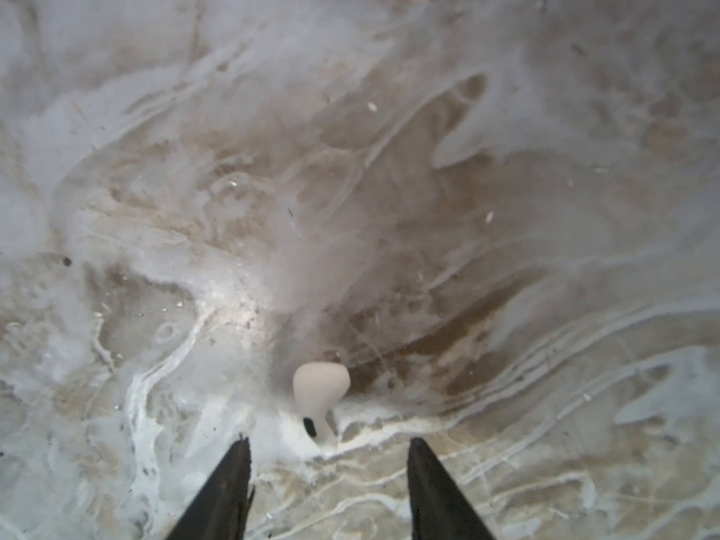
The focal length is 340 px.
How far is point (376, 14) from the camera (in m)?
0.08
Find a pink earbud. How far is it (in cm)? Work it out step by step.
Location: (320, 384)
Opposite edges: (309, 436), (325, 361)
Span in pixels = √((325 − 309)² + (436 − 361)²) = 77 px
Real span ≈ 2.5 cm
Distance from the camera = focal length × real span ÷ span in pixels = 340 × 2.5 ÷ 77 = 11.0 cm
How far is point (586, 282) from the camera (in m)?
0.09
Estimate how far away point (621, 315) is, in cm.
9.5
